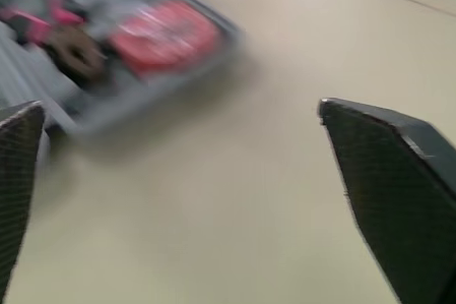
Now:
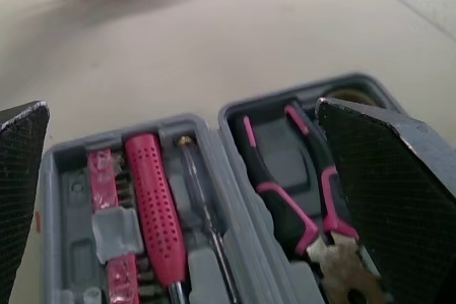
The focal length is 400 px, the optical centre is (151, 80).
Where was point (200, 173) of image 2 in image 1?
out of view
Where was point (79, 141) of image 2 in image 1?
out of view
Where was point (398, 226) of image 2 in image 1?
on the gripper
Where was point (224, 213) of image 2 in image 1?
out of view
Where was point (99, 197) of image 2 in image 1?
out of view
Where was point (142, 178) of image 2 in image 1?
out of view
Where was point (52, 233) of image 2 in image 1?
out of view
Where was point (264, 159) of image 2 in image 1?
[12, 7]
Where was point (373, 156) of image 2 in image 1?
on the gripper
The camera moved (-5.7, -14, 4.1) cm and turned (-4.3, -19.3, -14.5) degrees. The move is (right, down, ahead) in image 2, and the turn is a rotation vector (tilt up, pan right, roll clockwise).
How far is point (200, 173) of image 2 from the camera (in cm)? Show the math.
Match in image 1: out of view, so can't triangulate
Depth by eye ≈ 25.5 cm
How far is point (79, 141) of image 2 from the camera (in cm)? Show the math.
Match in image 1: out of view, so can't triangulate
Depth by eye ≈ 27.9 cm
